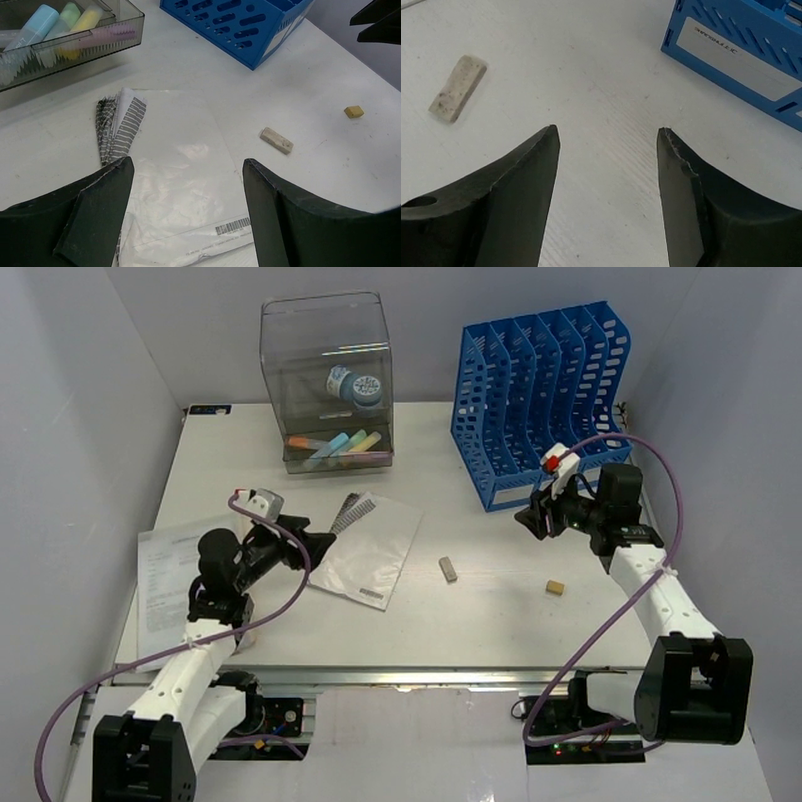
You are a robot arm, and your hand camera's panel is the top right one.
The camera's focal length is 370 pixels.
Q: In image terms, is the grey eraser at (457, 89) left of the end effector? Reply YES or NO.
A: YES
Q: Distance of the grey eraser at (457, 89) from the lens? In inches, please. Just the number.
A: 11.8
